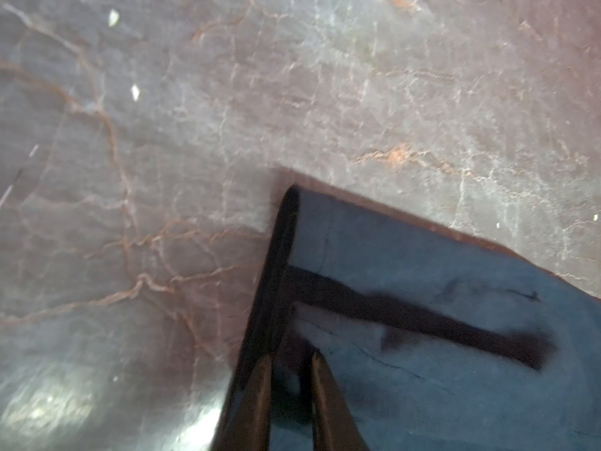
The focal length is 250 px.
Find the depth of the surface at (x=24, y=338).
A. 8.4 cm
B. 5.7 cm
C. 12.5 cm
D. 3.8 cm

A

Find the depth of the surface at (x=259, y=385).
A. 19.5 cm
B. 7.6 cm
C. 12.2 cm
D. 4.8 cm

B

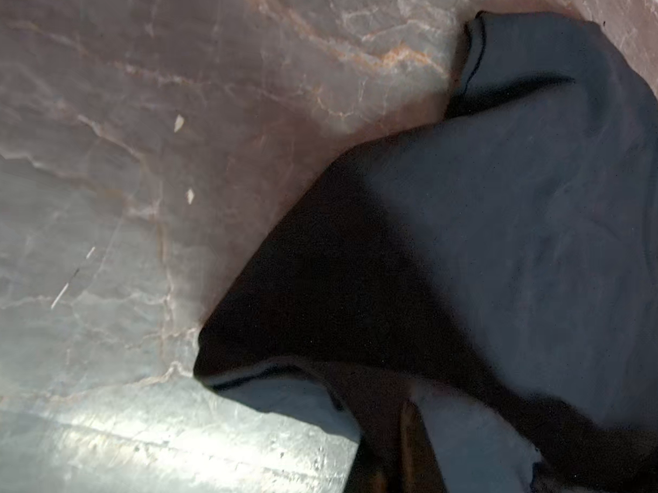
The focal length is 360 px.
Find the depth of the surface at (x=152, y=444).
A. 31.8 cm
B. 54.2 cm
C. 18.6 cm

C

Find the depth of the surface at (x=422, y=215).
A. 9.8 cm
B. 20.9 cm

B

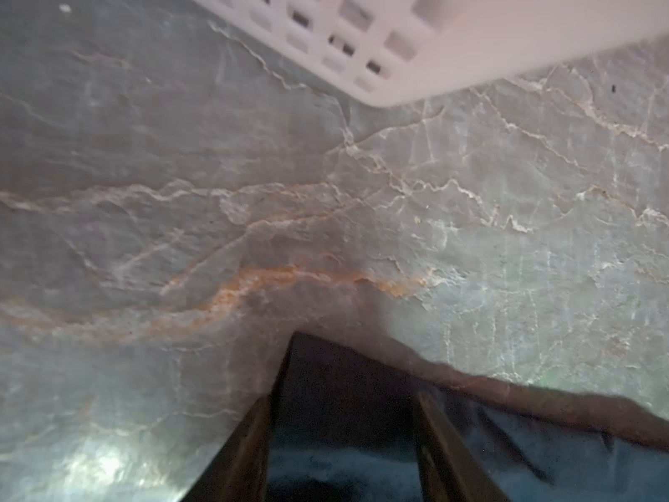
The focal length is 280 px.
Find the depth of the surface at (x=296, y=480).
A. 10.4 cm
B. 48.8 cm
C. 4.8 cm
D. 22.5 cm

A

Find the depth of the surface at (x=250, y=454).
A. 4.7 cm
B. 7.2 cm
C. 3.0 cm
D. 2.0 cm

B

